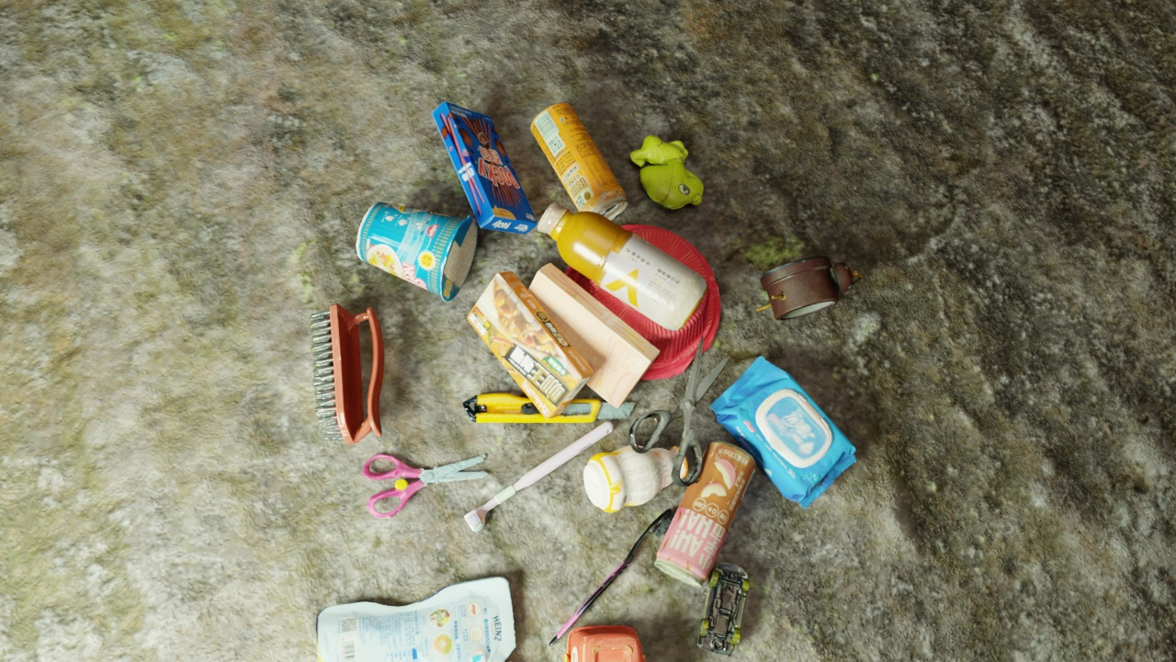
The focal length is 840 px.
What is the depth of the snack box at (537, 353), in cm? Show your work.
Edges: (484, 290), (573, 399)
Actual size across the view ≈ 15.2 cm
Apparent size = √((573 − 484)² + (399 − 290)²) = 141 px
Distance = focal length × actual size / apparent size = 840 × 15.2 / 141 = 90.6 cm
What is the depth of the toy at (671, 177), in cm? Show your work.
Edges: (649, 135), (681, 208)
Actual size across the view ≈ 9.8 cm
Apparent size = √((681 − 649)² + (208 − 135)²) = 80 px
Distance = focal length × actual size / apparent size = 840 × 9.8 / 80 = 102.9 cm
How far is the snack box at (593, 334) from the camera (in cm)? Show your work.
Edges: (529, 287), (641, 378)
Actual size across the view ≈ 15.8 cm
Apparent size = √((641 − 529)² + (378 − 287)²) = 144 px
Distance = focal length × actual size / apparent size = 840 × 15.8 / 144 = 92.2 cm
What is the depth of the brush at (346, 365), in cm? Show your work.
Edges: (342, 306), (347, 443)
Actual size across the view ≈ 14.5 cm
Apparent size = √((347 − 342)² + (443 − 306)²) = 137 px
Distance = focal length × actual size / apparent size = 840 × 14.5 / 137 = 88.9 cm
